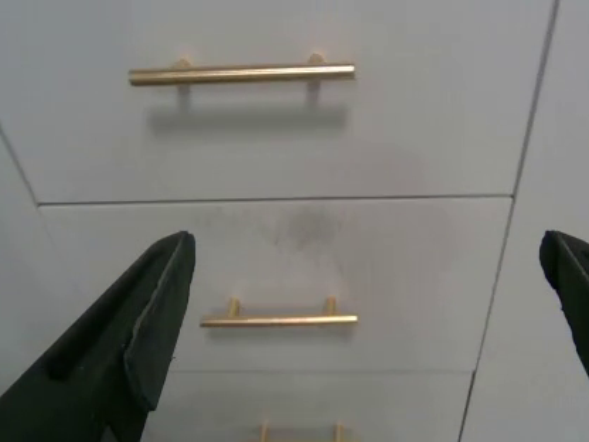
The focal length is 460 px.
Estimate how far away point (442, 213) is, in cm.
40.4
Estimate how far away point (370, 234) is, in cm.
42.0
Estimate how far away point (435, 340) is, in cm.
51.5
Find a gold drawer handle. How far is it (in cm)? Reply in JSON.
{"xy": [315, 71], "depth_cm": 30.2}
